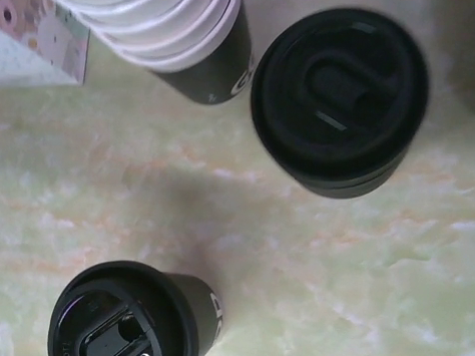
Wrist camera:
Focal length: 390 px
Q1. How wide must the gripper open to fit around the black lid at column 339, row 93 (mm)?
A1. Close to 84 mm.

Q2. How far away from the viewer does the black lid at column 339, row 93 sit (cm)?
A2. Estimated at 18.6 cm.

